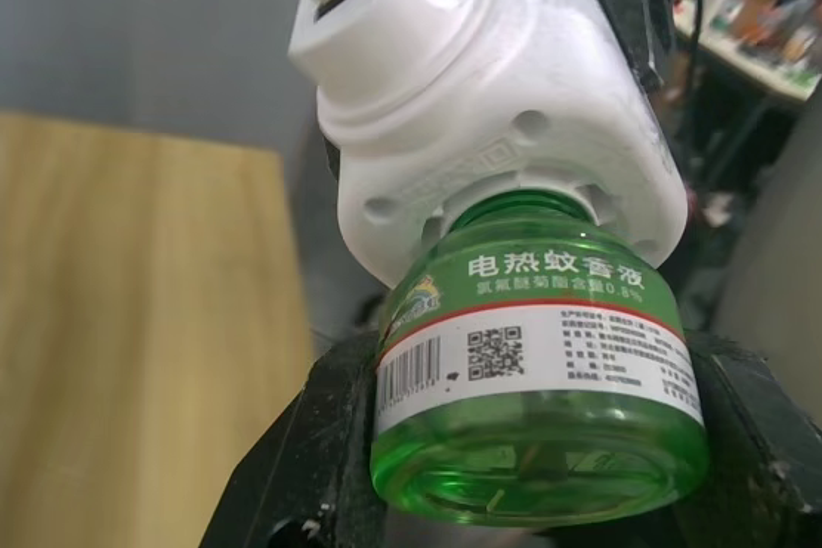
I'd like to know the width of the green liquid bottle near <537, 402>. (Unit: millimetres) The green liquid bottle near <537, 402>: about 38 millimetres.
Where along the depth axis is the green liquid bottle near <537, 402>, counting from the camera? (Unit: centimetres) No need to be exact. About 6 centimetres from the camera.
